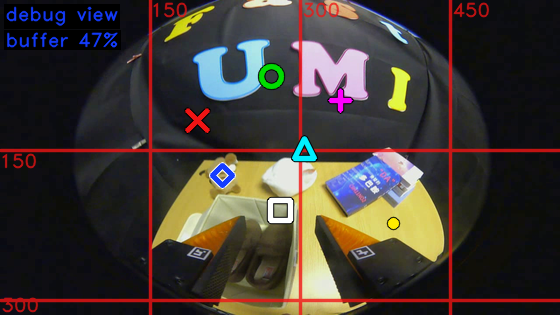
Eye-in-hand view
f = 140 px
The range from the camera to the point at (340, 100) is 536 mm.
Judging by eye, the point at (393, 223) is 348 mm from the camera.
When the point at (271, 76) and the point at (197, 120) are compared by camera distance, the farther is the point at (197, 120).
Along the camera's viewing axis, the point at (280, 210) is 307 mm out.
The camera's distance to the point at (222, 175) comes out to 544 mm.
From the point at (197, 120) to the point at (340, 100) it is 678 mm.
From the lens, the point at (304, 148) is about 703 mm away.
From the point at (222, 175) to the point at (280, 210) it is 344 mm.
